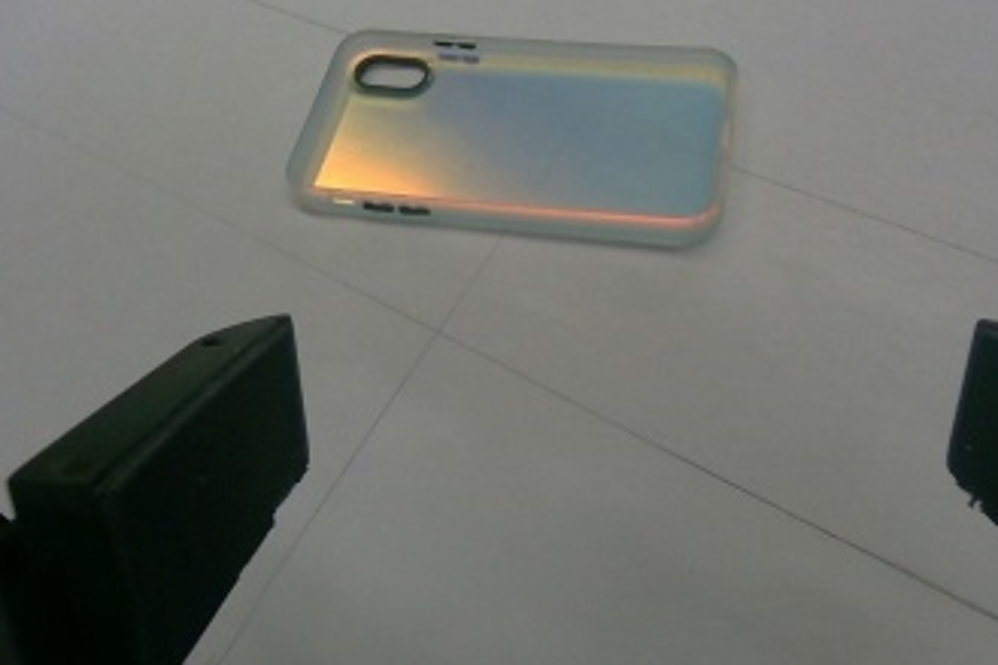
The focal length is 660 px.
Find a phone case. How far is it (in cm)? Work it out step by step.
Location: (547, 138)
Edges: (303, 125), (727, 149)
Size in pixels = sqrt((727 - 303)^2 + (149 - 125)^2) = 425 px
Actual size: about 15.6 cm
Depth = focal length * actual size / size in pixels = 660 * 15.6 / 425 = 24.2 cm
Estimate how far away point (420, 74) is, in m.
0.252
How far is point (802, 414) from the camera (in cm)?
17.8
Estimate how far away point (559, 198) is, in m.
0.219
